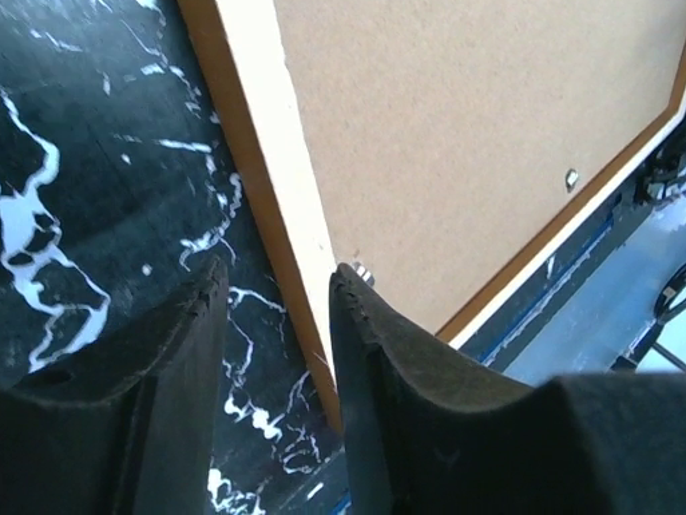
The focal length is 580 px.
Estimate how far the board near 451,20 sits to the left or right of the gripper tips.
Estimate: 6.1 cm to the right.

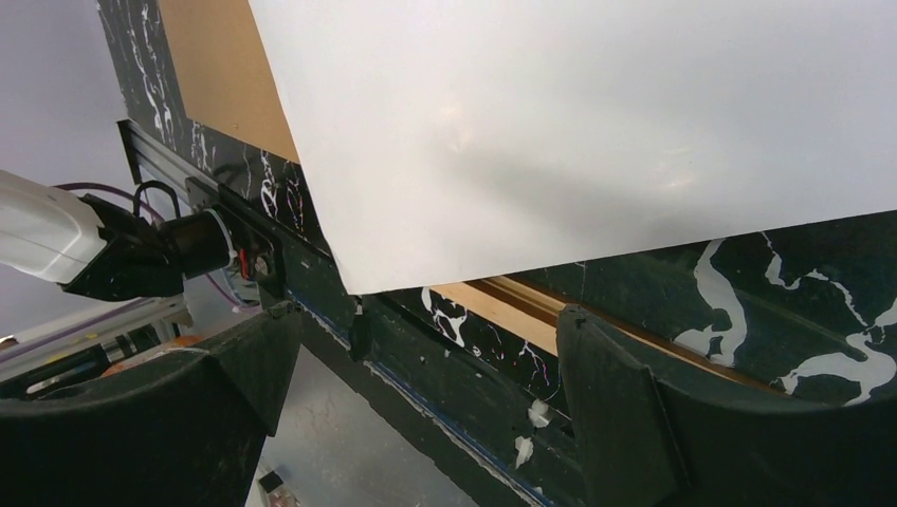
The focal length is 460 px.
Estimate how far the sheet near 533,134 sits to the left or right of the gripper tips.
Estimate: 4.6 cm to the right.

